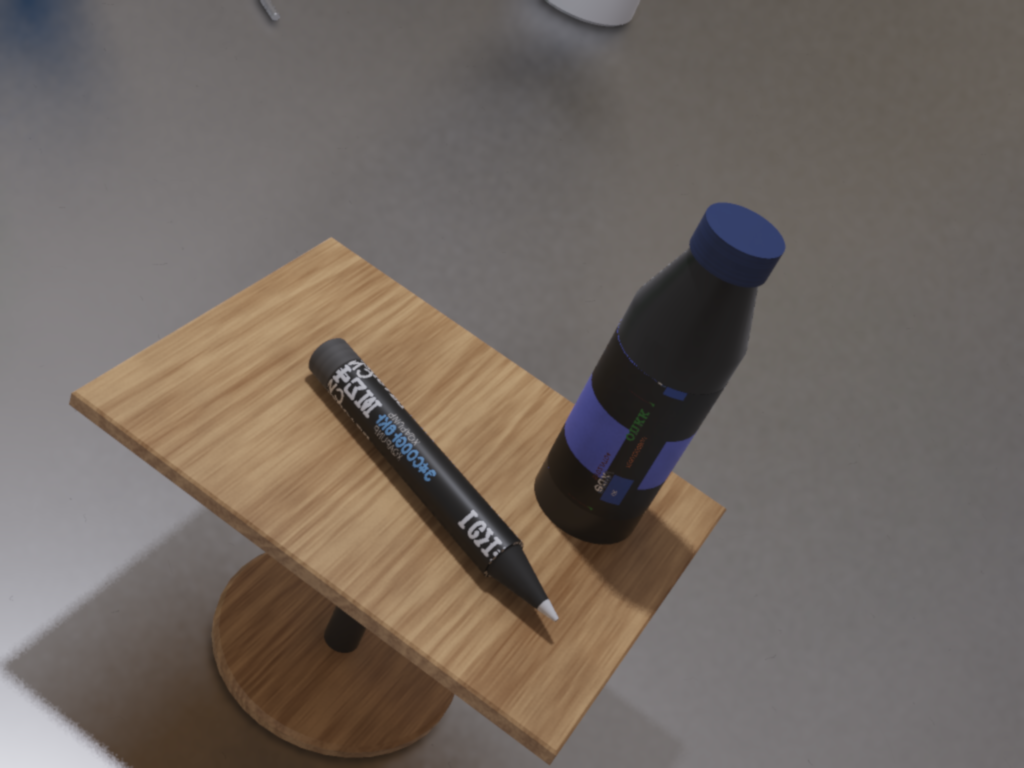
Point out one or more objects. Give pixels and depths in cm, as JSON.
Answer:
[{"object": "marker", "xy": [428, 471], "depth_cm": 49.7}]

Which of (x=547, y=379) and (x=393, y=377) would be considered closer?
(x=393, y=377)

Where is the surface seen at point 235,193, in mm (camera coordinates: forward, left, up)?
(831, 172, 118)

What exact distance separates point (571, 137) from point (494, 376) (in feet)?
1.654

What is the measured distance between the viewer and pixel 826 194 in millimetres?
1134

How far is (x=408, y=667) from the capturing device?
60.4 cm

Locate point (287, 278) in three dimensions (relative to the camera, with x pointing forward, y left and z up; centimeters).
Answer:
(57.6, 9.7, 4.6)

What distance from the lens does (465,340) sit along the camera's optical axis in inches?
23.23

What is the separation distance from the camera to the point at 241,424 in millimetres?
503

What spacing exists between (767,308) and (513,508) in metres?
0.487

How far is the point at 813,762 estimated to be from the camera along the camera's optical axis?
2.169 ft

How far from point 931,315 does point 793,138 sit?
235 millimetres

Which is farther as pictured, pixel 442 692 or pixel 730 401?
pixel 730 401

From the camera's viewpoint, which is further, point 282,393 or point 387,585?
point 282,393

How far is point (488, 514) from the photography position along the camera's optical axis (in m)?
0.489

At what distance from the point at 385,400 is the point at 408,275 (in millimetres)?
329

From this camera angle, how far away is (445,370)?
0.570m

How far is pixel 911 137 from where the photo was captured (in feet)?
4.243
